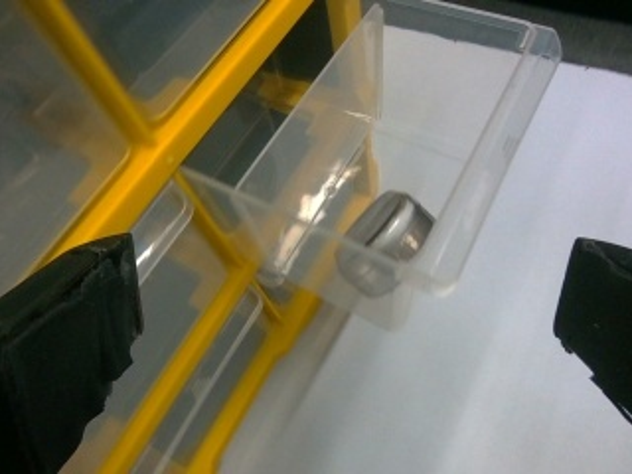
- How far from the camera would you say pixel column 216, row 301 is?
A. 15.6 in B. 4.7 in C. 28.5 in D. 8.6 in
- D
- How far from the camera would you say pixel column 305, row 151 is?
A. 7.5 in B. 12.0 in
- A
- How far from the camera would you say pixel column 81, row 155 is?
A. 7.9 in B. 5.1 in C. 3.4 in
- B
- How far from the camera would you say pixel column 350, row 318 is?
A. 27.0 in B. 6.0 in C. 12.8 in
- C
